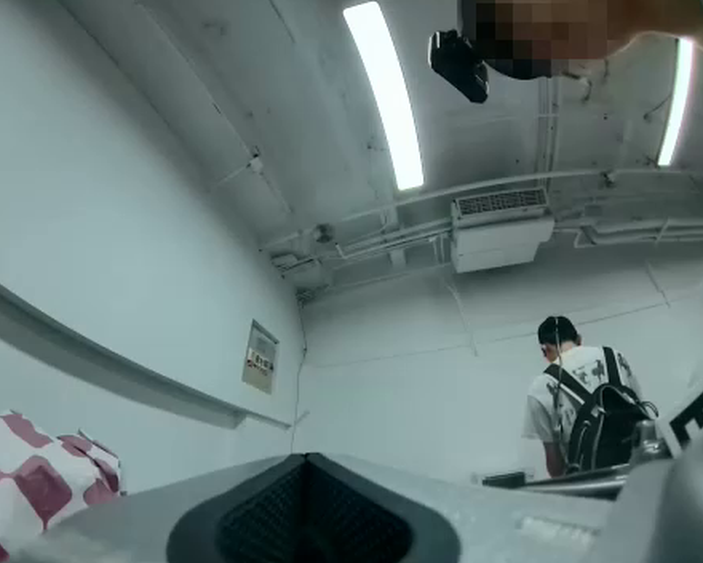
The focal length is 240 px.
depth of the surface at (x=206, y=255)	1.5 m
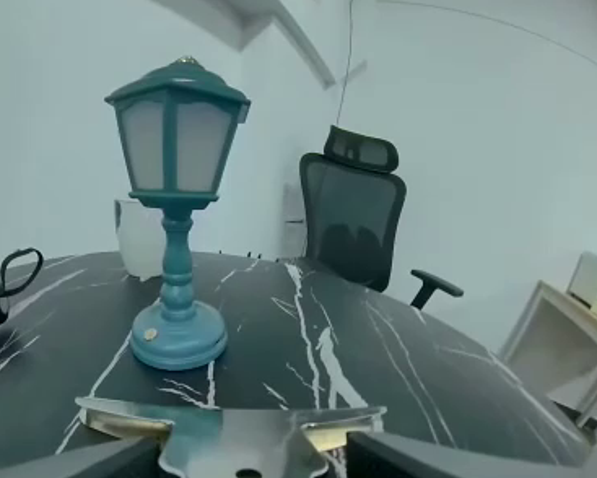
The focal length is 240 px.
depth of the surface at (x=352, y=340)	0.2 m
